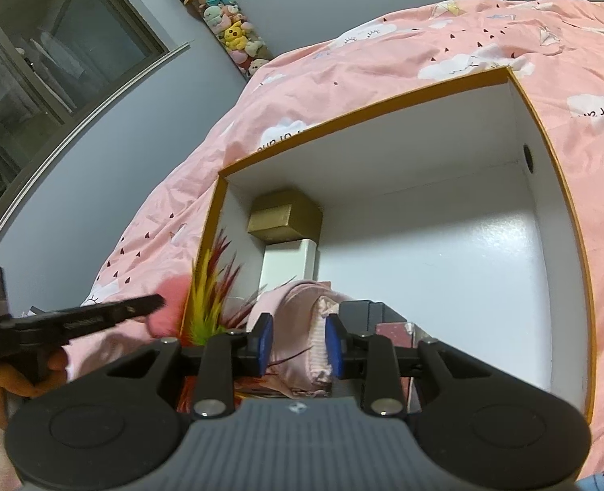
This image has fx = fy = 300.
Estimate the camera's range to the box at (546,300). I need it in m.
0.176 m
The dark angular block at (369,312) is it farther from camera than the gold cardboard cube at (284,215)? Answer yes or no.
no
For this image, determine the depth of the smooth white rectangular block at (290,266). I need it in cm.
31.5 cm
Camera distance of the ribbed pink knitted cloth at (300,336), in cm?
19.9 cm
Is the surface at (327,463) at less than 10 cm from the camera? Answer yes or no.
yes
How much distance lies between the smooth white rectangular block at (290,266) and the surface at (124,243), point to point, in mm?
473 mm
